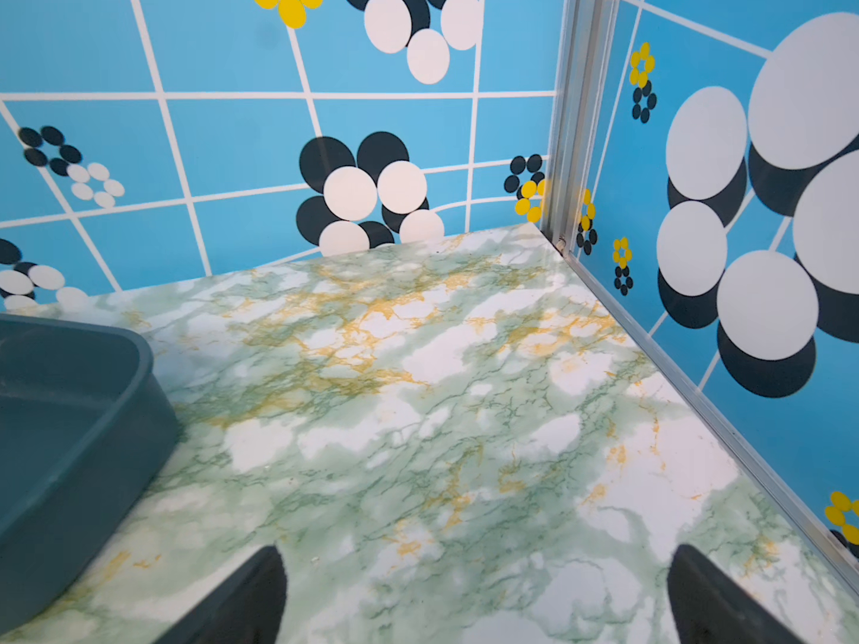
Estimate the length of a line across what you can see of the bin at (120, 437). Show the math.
Real size ≈ 17.3 cm
Opposite edges: (27, 318), (27, 621)
Size in the image = 621 - 318 = 303 px
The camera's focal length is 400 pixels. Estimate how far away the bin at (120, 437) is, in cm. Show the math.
Distance = focal length * real size / size in the image = 400 * 17.3 / 303 = 22.8 cm
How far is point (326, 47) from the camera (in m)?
0.36
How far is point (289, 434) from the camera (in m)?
0.28
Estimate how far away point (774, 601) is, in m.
0.21
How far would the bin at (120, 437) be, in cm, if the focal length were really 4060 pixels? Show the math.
Distance = focal length * real size / size in the image = 4060 * 17.3 / 303 = 231.8 cm
